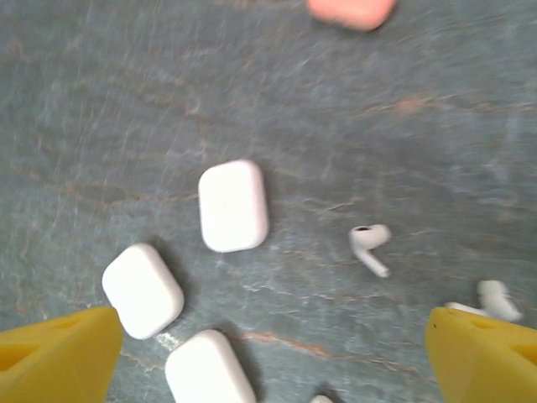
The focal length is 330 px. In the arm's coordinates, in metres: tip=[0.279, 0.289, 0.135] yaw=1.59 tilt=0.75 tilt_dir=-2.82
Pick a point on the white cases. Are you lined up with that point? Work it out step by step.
White cases: pixel (143, 289)
Going straight down, the gripper lands at: (323, 302)
Gap right in the image ~ -0.115 m
Gap up in the image ~ 0.007 m
Image right, in the arm's axes = (cos(yaw), sin(yaw)) = (cos(1.59), sin(1.59)) = (-0.019, 1.000)
Image up, in the arm's axes = (-sin(yaw), cos(yaw)) = (-1.000, -0.019)
Move = gap right * image right + gap up * image up = -0.115 * (-0.019, 1.000) + 0.007 * (-1.000, -0.019) = (-0.005, -0.115) m
New position = tip + move = (0.279, 0.289) + (-0.005, -0.115) = (0.274, 0.174) m
Length of the move = sqrt((-0.005)**2 + (-0.115)**2) = 0.115 m
Lined up (within 0.02 m)? 0.115 >= 0.02, so no
